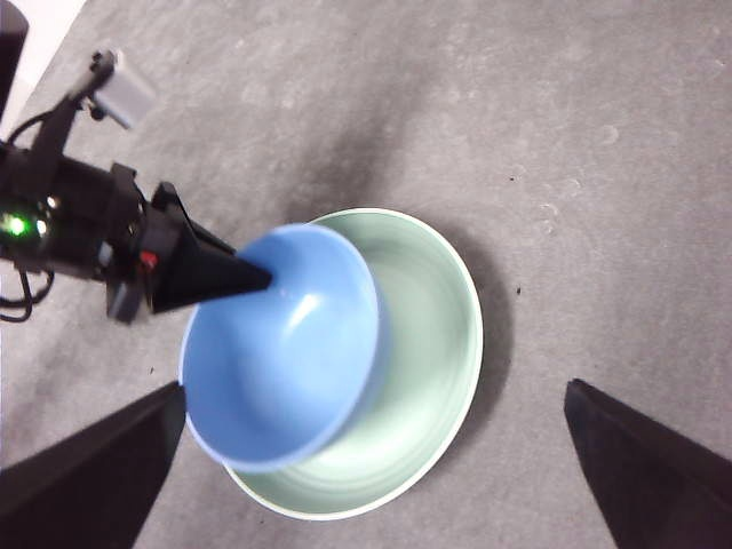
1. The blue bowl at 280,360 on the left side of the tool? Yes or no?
Yes.
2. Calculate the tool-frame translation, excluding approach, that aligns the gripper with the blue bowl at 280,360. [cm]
Left: 6.3 cm, down: 10.7 cm.
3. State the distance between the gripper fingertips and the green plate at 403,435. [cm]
19.9 cm.
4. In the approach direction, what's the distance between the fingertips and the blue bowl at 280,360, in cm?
19.5 cm.
